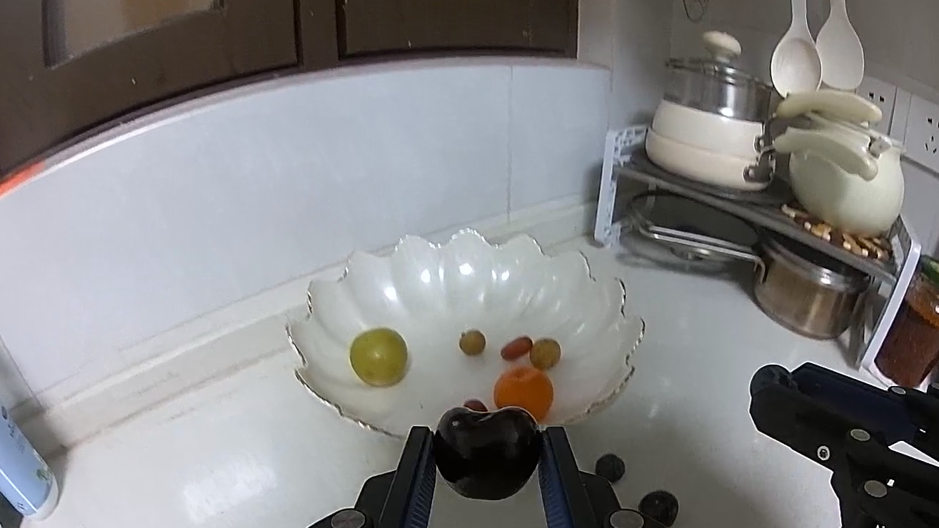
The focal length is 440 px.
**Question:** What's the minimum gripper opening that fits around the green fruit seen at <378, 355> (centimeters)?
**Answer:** 4.7 cm

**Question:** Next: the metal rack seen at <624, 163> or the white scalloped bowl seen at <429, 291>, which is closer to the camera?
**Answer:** the white scalloped bowl

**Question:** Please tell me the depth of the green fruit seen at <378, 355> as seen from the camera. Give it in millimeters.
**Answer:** 342 mm

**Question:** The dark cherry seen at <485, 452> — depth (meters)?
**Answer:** 0.111 m

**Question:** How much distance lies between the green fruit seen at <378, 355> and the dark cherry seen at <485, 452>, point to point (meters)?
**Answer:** 0.247 m

